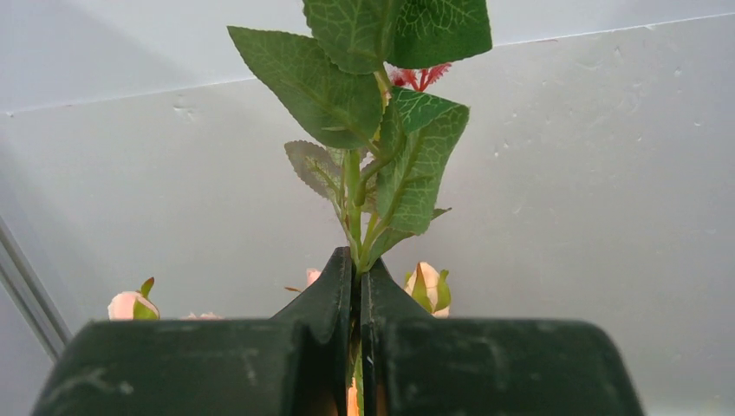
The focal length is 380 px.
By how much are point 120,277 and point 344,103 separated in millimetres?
638

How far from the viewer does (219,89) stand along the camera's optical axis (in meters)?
0.46

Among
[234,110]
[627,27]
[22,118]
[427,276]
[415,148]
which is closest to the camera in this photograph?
[415,148]

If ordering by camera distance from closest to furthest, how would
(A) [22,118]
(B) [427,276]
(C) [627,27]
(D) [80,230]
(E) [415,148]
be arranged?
(E) [415,148]
(B) [427,276]
(C) [627,27]
(A) [22,118]
(D) [80,230]

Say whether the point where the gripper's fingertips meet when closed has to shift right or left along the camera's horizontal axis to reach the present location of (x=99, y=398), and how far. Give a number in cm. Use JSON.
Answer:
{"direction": "left", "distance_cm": 1.8}

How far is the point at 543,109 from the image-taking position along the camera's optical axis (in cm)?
42.7

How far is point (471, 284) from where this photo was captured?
0.53 m

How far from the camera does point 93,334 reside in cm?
3.3

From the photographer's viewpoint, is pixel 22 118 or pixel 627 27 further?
pixel 22 118

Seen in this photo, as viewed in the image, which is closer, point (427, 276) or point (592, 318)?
point (427, 276)

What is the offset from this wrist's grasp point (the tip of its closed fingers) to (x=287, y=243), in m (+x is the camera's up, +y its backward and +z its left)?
(-0.025, -0.389, 0.106)

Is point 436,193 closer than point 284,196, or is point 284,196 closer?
point 436,193

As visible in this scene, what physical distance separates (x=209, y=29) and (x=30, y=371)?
2.048 feet

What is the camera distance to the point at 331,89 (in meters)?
0.10

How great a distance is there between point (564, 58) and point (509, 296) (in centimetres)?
31.6

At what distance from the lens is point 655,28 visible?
383 millimetres

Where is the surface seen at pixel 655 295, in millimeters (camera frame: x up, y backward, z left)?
(-112, -506, -400)

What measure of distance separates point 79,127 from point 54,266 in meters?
0.26

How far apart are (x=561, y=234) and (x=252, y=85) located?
0.43 m

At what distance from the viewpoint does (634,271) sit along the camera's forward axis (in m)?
0.50

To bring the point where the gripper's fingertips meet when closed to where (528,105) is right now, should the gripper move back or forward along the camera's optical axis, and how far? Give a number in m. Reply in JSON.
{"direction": "forward", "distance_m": 0.278}

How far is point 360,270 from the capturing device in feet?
0.38

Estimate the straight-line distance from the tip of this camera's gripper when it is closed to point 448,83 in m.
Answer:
0.34

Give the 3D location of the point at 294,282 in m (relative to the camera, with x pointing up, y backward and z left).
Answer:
(-0.104, -0.565, 0.104)

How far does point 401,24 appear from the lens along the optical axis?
0.11m

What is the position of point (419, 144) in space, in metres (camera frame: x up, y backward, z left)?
(0.020, -0.108, -0.016)

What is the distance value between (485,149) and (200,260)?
1.433ft
